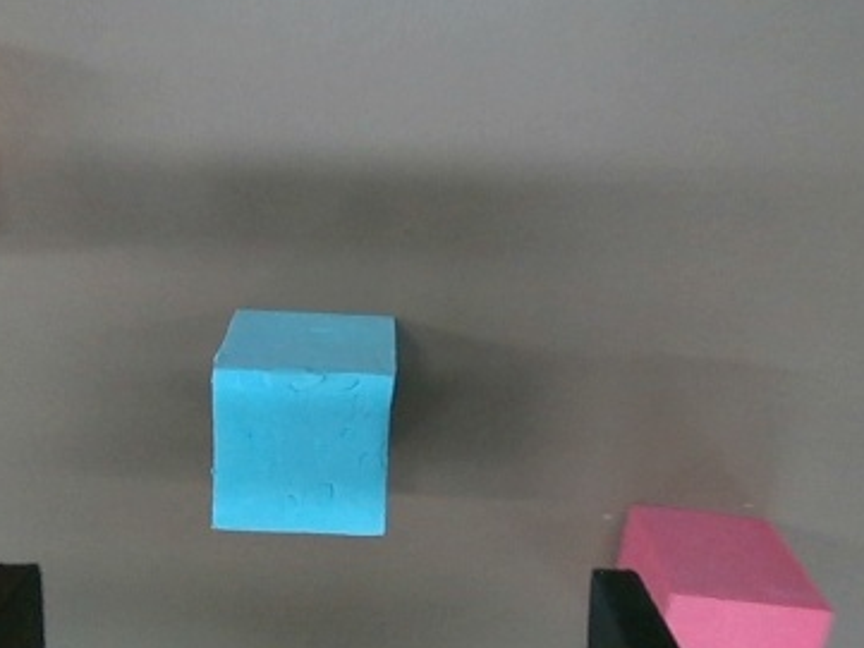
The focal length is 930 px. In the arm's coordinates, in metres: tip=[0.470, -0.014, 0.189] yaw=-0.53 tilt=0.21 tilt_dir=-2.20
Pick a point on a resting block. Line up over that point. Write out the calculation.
Resting block: at (300, 378)
Spot straight below the gripper: (359, 255)
Offset right in the picture ≈ -0.018 m
Offset up in the picture ≈ -0.023 m
Picture right, in the arm's axes = (cos(yaw), sin(yaw)) = (cos(-0.53), sin(-0.53)) = (0.863, -0.506)
Picture up, in the arm's axes = (-sin(yaw), cos(yaw)) = (0.506, 0.863)
Move = offset right × picture right + offset up × picture up = -0.018 × (0.863, -0.506) + (-0.023) × (0.506, 0.863) = (-0.027, -0.011) m
Target = tip + move = (0.470, -0.014) + (-0.027, -0.011) = (0.443, -0.025) m
Distance to move = √((-0.027)² + (-0.011)²) = 0.029 m
Lined up already (within 0.02 m)? 0.029 ≥ 0.02, so no
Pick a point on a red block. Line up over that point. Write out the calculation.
Red block: at (745, 613)
Spot straight below the gripper: (359, 255)
Offset right in the picture ≈ 0.134 m
Offset up in the picture ≈ -0.116 m
Picture right, in the arm's axes = (cos(yaw), sin(yaw)) = (cos(-0.53), sin(-0.53)) = (0.863, -0.506)
Picture up, in the arm's axes = (-sin(yaw), cos(yaw)) = (0.506, 0.863)
Move = offset right × picture right + offset up × picture up = 0.134 × (0.863, -0.506) + (-0.116) × (0.506, 0.863) = (0.057, -0.168) m
Target = tip + move = (0.470, -0.014) + (0.057, -0.168) = (0.527, -0.182) m
Distance to move = √(0.057² + (-0.168)²) = 0.177 m
Lined up already (within 0.02 m)? 0.177 ≥ 0.02, so no
